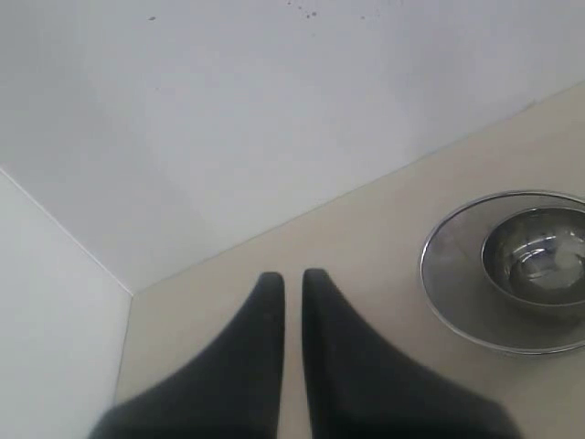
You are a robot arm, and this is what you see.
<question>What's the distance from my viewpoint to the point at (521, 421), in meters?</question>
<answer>Its depth is about 0.415 m.</answer>
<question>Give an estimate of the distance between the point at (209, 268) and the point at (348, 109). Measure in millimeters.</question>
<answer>362 mm</answer>
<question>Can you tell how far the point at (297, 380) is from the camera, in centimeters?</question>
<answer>54.6 cm, roughly.</answer>
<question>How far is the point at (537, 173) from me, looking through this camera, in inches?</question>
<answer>Somewhere near 24.6 in.</answer>
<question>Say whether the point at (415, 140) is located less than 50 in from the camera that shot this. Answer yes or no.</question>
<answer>Yes</answer>
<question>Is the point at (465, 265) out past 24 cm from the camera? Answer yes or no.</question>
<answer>Yes</answer>
